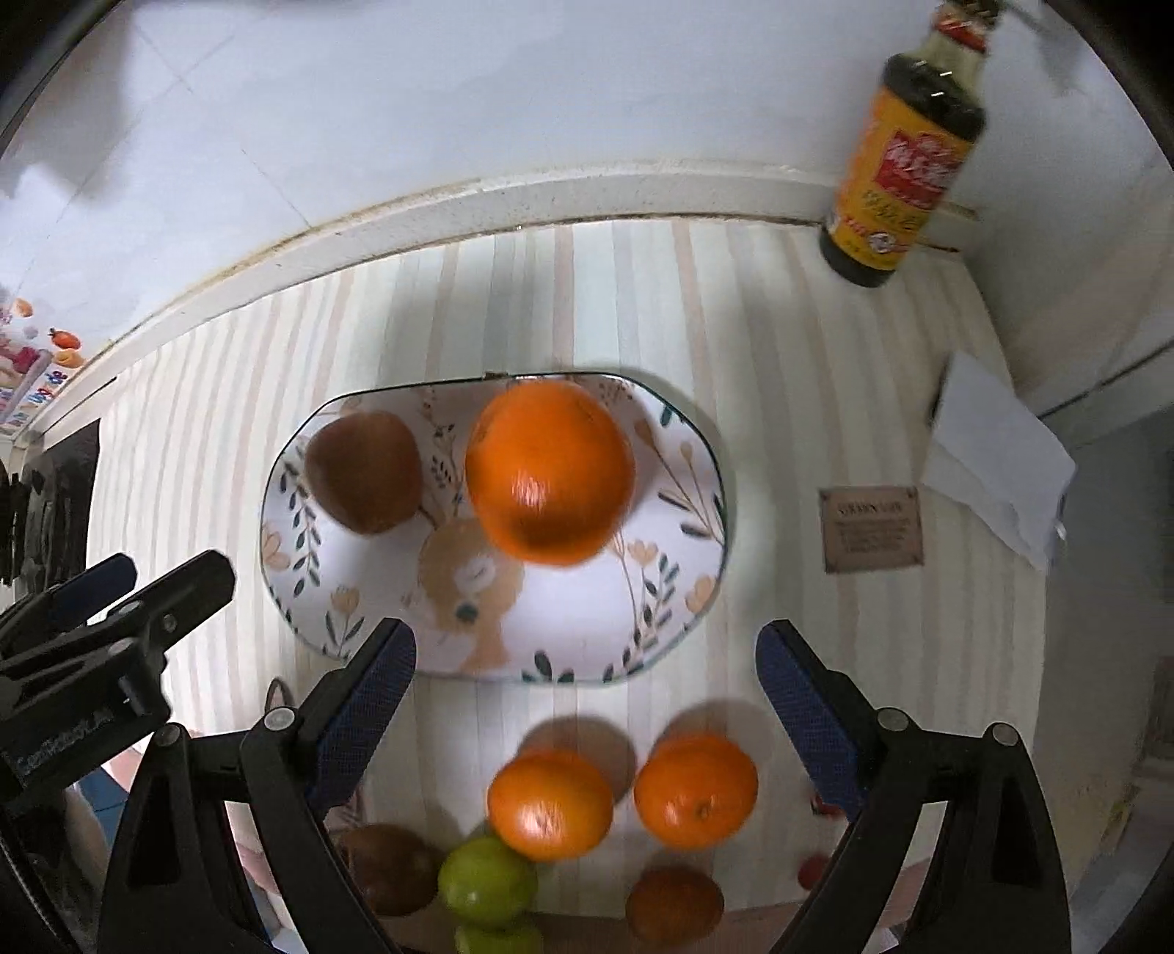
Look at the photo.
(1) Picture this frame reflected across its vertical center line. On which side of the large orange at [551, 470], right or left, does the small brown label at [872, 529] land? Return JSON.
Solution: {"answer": "left"}
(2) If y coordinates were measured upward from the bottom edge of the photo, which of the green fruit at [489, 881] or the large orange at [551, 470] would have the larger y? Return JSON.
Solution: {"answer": "the large orange"}
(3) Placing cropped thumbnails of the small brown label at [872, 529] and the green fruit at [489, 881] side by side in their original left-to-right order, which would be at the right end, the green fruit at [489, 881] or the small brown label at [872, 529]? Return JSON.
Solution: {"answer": "the small brown label"}
